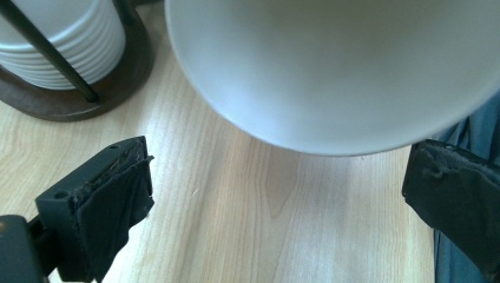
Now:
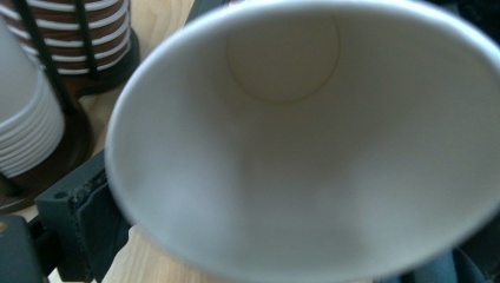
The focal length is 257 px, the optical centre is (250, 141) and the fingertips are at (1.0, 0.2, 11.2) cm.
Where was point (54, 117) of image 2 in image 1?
[116, 24]
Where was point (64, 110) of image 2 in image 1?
[122, 19]
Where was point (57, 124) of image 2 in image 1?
[119, 32]
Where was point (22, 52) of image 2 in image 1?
out of view
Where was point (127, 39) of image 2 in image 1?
out of view
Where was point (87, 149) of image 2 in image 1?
[148, 61]
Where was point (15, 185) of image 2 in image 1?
[93, 92]
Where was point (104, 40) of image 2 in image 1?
out of view
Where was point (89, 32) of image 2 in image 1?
out of view
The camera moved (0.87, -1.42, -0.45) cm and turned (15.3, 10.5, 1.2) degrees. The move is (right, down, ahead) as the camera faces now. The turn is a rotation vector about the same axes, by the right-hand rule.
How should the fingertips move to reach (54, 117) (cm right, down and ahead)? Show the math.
Same point in image 1: (116, 24)
Lens distortion: small
With the camera's turn undone = (116, 24) rotated by (-15.3, -10.5, -1.2) degrees = (62, 94)
Shift in y = 94 - 117 = -23 px
Pixels from centre = 94 - 141 = -47 px
Depth = (focal length * move down - pixels from centre * move ahead) / shift = (257 * (-1.42) - (-47) * (-0.45)) / (-23) = (-364.94 - 21.15) / (-23) = -386.09 / (-23) = 16.8 cm
Right of the camera = (x - centre x) * depth / focal length = (54 - 250) * 16.8 / 257 = -12.8 cm
Down from the camera = (y - centre y) * depth / focal length = (117 - 141) * 16.8 / 257 = -1.6 cm
Offset = (right, down, depth) - fingertips = (-12.8, -1.6, 16.8) - (1.0, 0.2, 11.2) = (-13.8, -1.8, 5.6) cm
If I closed now, would that point be between the fingertips? no
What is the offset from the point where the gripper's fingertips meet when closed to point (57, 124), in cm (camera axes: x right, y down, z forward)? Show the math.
Same point in image 1: (119, 32)
Lens distortion: small
With the camera's turn undone = (119, 32) rotated by (-15.3, -10.5, -1.2) degrees = (64, 102)
Shift in y = 102 - 124 = -22 px
Pixels from centre = 102 - 141 = -39 px
Depth = (focal length * move down - pixels from centre * move ahead) / shift = (257 * (-1.42) - (-39) * (-0.45)) / (-22) = (-364.94 - 17.55) / (-22) = -382.49 / (-22) = 17.4 cm
Right of the camera = (x - centre x) * depth / focal length = (57 - 250) * 17.4 / 257 = -13.1 cm
Down from the camera = (y - centre y) * depth / focal length = (124 - 141) * 17.4 / 257 = -1.2 cm
Offset = (right, down, depth) - fingertips = (-13.1, -1.2, 17.4) - (1.0, 0.2, 11.2) = (-14.1, -1.4, 6.2) cm
If I closed now, would that point be between the fingertips? no
